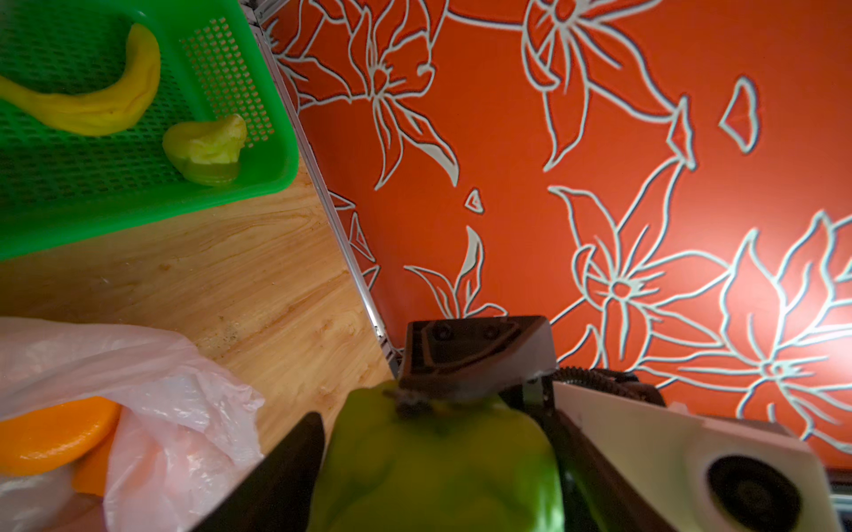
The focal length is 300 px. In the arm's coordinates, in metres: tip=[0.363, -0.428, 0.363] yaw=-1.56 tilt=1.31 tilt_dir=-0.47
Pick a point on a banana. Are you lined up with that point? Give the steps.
Banana: at (92, 105)
Where the gripper would land if it went straight down: (69, 447)
Offset right in the picture ≈ -0.099 m (measured in the arm's xy plane; from this camera angle, the point appears right of the landing spot)
Offset up in the picture ≈ 0.245 m
Picture right, in the arm's axes = (cos(yaw), sin(yaw)) = (cos(-1.56), sin(-1.56)) = (0.011, -1.000)
Picture up, in the arm's axes = (-sin(yaw), cos(yaw)) = (1.000, 0.011)
Move = offset right * picture right + offset up * picture up = -0.099 * (0.011, -1.000) + 0.245 * (1.000, 0.011) = (0.244, 0.102) m
Goal = tip + move = (0.363, -0.428) + (0.244, 0.102) = (0.607, -0.326) m
Distance to move = sqrt(0.244^2 + 0.102^2) = 0.264 m
Lined up (within 0.02 m)? 0.264 >= 0.02, so no
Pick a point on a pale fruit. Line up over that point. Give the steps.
Pale fruit: at (207, 147)
Where the gripper would land if it went straight down: (69, 447)
Offset right in the picture ≈ -0.020 m (measured in the arm's xy plane; from this camera angle, the point appears right of the landing spot)
Offset up in the picture ≈ 0.261 m
Picture right, in the arm's axes = (cos(yaw), sin(yaw)) = (cos(-1.56), sin(-1.56)) = (0.011, -1.000)
Picture up, in the arm's axes = (-sin(yaw), cos(yaw)) = (1.000, 0.011)
Move = offset right * picture right + offset up * picture up = -0.020 * (0.011, -1.000) + 0.261 * (1.000, 0.011) = (0.261, 0.023) m
Goal = tip + move = (0.363, -0.428) + (0.261, 0.023) = (0.624, -0.405) m
Distance to move = sqrt(0.261^2 + 0.023^2) = 0.262 m
Already lined up (within 0.02 m)? 0.262 >= 0.02, so no
